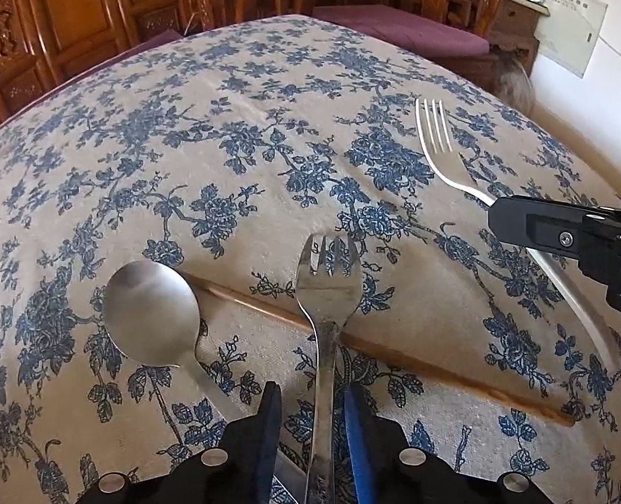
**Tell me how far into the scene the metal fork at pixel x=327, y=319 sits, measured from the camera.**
Its depth is about 13.4 cm.

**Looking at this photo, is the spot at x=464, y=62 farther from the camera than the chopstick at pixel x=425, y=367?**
Yes.

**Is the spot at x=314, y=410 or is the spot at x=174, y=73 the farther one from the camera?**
The spot at x=174, y=73 sits farther back.

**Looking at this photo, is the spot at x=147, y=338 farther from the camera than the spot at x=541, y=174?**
No.

